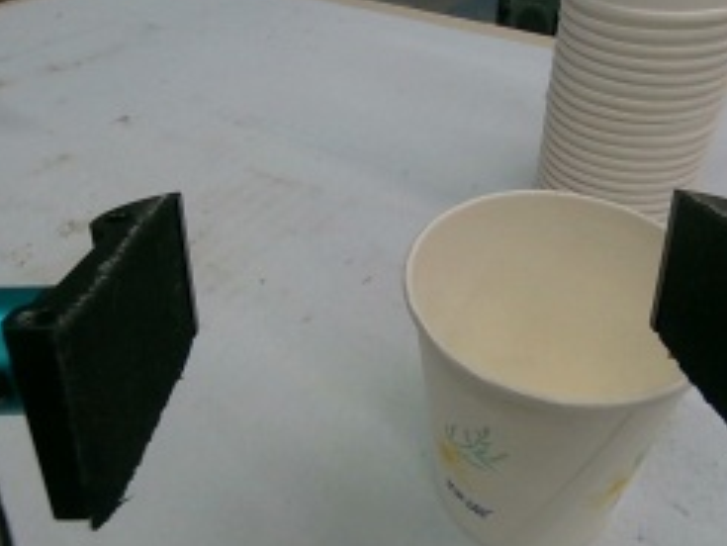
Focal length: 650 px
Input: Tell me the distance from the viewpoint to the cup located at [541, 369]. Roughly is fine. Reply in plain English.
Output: It's roughly 0.20 m from the lens.
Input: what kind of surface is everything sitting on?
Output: A pale, slightly dirty flat tabletop
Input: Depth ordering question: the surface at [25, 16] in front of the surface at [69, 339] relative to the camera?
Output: No
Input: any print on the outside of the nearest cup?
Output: Yes, it has a small green and yellow plant-like design with some dark lettering below it.
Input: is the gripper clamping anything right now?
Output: No, the jaws are open and nothing is clamped between them.
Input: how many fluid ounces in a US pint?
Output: There are 16 US fluid ounces in a US pint.
